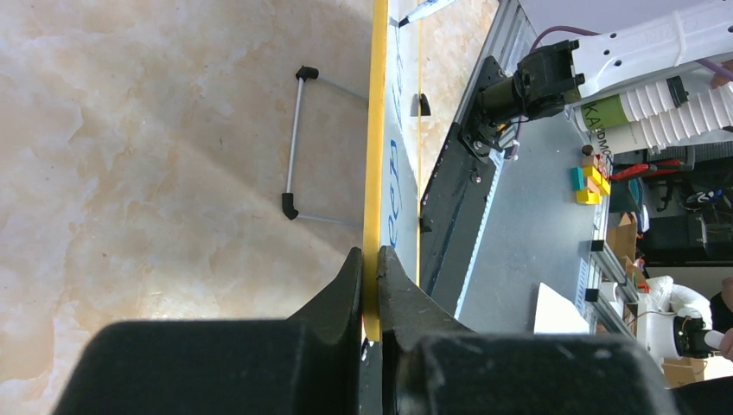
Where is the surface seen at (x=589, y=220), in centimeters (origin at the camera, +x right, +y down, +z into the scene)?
(50.3, 3.1, 85.8)

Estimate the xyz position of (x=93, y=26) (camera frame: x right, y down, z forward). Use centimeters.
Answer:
(-19.9, -13.0, 26.4)

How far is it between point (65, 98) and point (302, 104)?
0.188m

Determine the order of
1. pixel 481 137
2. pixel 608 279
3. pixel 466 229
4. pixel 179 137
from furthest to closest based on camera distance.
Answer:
pixel 608 279
pixel 481 137
pixel 466 229
pixel 179 137

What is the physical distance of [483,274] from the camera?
1.788 ft

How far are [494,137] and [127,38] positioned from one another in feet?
1.620

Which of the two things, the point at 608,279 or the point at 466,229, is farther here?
the point at 608,279

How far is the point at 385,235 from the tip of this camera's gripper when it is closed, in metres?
0.012

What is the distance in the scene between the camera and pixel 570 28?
689 millimetres

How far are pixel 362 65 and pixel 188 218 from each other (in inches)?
10.34

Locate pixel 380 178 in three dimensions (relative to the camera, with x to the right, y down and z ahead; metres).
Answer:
(0.003, -0.011, 0.146)

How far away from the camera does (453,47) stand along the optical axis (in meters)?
0.576

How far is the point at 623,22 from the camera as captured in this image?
0.711 m

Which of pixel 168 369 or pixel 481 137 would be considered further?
pixel 481 137

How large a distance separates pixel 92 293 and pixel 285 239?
5.76 inches

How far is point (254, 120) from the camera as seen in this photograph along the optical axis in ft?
1.103

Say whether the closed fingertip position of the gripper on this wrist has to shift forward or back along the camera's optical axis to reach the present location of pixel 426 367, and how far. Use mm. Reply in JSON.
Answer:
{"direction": "back", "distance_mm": 117}

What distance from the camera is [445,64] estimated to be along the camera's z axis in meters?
0.556

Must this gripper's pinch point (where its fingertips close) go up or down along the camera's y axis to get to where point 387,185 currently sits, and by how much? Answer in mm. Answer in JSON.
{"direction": "up", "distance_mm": 29}

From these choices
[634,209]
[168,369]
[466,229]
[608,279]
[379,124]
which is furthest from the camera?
[634,209]

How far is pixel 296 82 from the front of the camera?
1.218ft

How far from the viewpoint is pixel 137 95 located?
27.6 cm

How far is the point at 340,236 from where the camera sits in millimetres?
381

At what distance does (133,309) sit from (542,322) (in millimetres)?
602

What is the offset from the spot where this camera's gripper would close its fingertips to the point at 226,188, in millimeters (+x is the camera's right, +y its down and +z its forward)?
(-122, -35, 162)

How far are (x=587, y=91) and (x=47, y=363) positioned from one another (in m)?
0.586

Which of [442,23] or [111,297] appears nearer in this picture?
[111,297]
